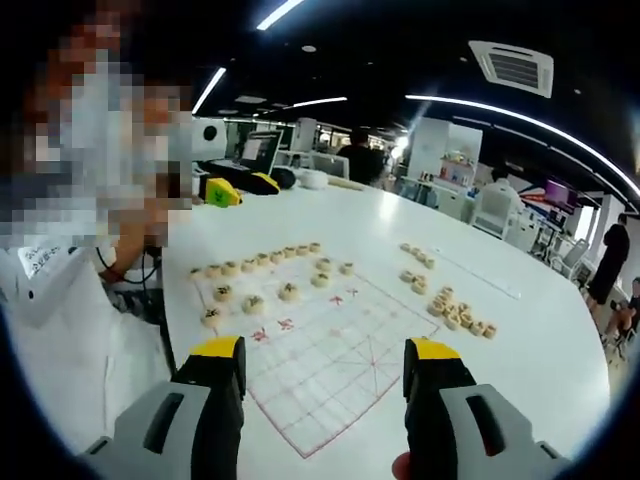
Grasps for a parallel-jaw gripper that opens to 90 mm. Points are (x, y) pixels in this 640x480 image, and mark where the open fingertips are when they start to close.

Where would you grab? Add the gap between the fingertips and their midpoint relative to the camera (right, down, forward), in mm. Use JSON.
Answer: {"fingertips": [[310, 270], [335, 261]], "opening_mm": 61, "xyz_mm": [-2, 44, 376]}

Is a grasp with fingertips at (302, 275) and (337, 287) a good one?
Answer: Yes

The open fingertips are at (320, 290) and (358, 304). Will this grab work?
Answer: No

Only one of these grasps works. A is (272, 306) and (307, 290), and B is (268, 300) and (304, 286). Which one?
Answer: B

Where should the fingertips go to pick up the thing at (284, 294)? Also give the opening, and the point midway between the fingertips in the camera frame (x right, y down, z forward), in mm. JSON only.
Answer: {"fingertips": [[273, 293], [305, 295]], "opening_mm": 47, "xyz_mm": [-50, 76, 293]}

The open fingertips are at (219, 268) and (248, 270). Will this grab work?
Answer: No

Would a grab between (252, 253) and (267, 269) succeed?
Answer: Yes

